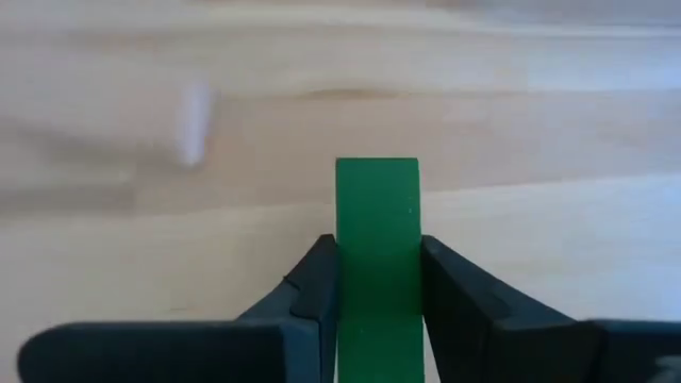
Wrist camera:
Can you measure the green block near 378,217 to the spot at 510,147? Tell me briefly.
Around 13.7 centimeters, point to point.

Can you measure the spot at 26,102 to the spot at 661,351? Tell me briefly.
Around 19.6 centimeters, point to point.

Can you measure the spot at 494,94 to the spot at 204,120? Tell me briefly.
Around 15.7 centimeters, point to point.

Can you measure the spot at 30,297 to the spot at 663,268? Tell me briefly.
Around 32.5 centimeters, point to point.

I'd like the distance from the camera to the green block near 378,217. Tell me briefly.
Maybe 9.4 centimeters.

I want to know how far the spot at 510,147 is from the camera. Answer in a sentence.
It's roughly 19.5 centimeters from the lens.

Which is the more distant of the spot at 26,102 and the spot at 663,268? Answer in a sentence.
That would be the spot at 663,268.

